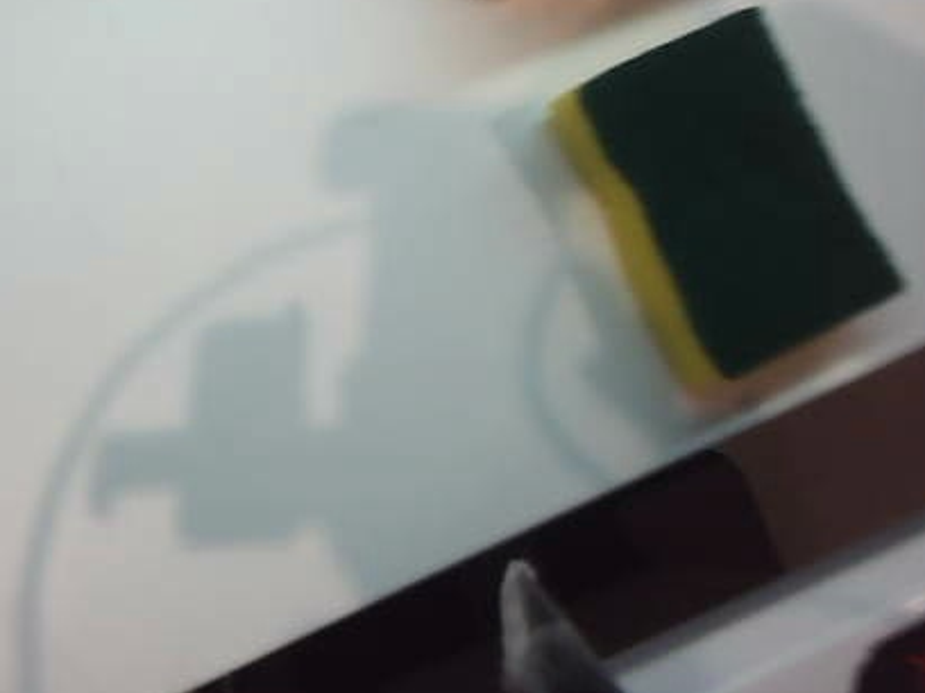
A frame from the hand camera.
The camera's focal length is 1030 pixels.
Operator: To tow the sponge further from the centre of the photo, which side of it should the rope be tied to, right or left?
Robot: right
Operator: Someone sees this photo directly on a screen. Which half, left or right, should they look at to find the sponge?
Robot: right
